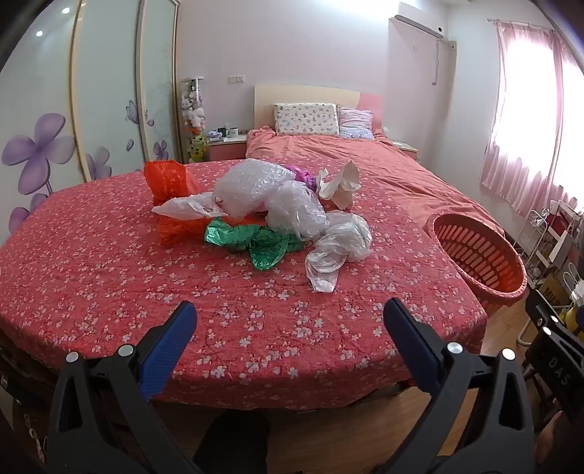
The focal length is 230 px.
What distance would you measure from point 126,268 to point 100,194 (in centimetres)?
38.7

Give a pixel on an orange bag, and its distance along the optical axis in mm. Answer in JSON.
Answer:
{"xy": [170, 182], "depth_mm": 360}

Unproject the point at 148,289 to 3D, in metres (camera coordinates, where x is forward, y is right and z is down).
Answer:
(0.229, -0.173, 0.062)

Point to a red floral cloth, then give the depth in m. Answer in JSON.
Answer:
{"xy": [110, 277], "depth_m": 0.234}

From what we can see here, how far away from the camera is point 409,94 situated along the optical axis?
2.234 m

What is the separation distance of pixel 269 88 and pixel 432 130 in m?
2.380

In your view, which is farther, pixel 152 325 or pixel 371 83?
pixel 371 83

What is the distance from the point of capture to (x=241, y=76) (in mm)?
1946

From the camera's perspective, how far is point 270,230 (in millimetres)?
297

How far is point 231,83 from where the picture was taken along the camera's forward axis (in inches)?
77.72

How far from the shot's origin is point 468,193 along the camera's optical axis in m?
2.213

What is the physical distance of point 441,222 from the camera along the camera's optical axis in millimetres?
447

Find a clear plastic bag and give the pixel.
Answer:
(339, 248)

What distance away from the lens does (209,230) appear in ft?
0.898

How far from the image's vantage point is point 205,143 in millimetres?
2178

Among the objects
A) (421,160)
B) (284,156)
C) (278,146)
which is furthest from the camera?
(421,160)

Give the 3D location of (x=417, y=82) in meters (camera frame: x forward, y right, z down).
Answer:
(2.117, 1.692, -2.094)

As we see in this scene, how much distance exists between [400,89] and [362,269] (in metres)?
3.047

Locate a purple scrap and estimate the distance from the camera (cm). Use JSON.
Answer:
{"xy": [301, 175], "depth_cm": 36.1}

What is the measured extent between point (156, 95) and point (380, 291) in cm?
225.8

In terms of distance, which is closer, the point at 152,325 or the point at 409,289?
the point at 152,325
